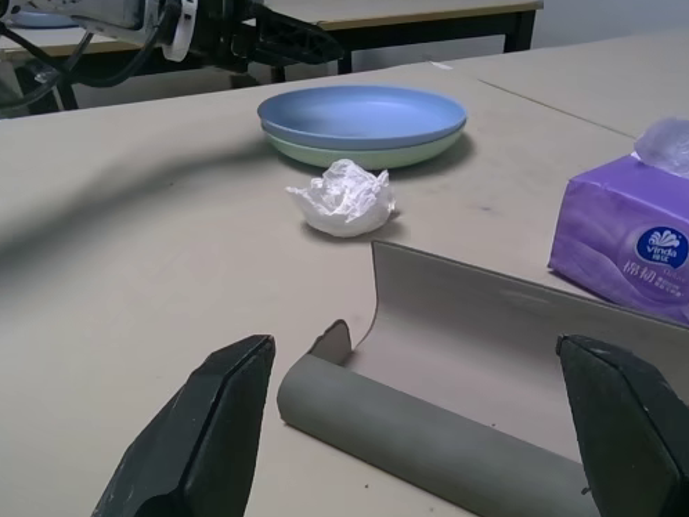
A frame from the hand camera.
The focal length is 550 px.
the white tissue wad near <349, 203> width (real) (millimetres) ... 62
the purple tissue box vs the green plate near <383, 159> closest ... purple tissue box
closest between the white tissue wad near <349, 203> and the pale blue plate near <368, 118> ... white tissue wad
